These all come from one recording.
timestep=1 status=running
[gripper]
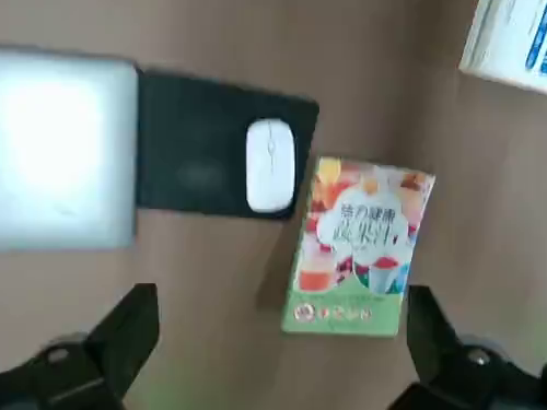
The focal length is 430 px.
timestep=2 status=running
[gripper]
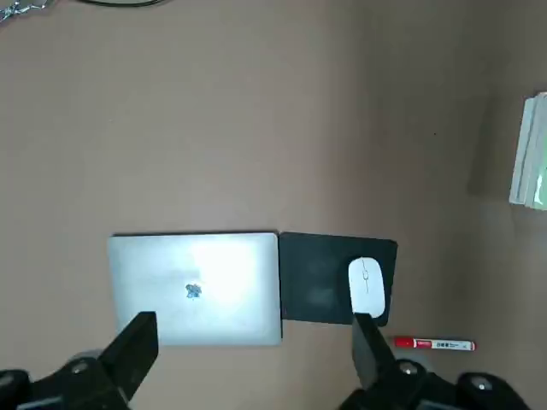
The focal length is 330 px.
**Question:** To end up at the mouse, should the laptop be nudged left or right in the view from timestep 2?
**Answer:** Right

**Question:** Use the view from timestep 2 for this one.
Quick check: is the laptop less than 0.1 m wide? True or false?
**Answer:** False

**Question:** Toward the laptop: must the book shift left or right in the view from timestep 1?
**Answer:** Left

